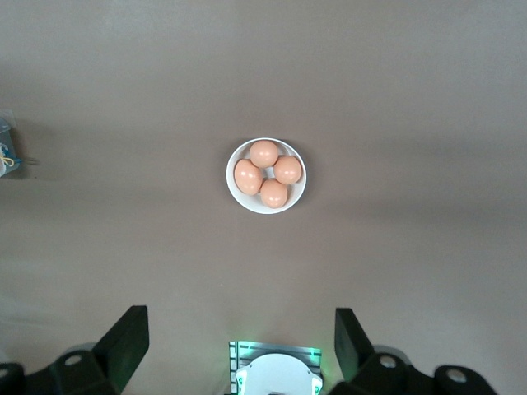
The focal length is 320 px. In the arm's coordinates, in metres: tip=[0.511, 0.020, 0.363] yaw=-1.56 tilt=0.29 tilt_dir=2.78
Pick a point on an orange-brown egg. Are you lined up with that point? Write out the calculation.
Orange-brown egg: pixel (248, 174)
Spot straight below the gripper: (279, 156)
Error right in the image ≈ -0.046 m
Error up in the image ≈ -0.030 m
Image right, in the arm's axes = (cos(yaw), sin(yaw)) = (cos(-1.56), sin(-1.56)) = (0.011, -1.000)
Image up, in the arm's axes = (-sin(yaw), cos(yaw)) = (1.000, 0.011)
Move = error right × image right + error up × image up = -0.046 × (0.011, -1.000) + (-0.030) × (1.000, 0.011) = (-0.031, 0.046) m
New position = tip + move = (0.511, 0.020) + (-0.031, 0.046) = (0.480, 0.066) m
Length of the move = √((-0.031)² + 0.046²) = 0.055 m
Lined up (within 0.02 m)? 0.055 ≥ 0.02, so no
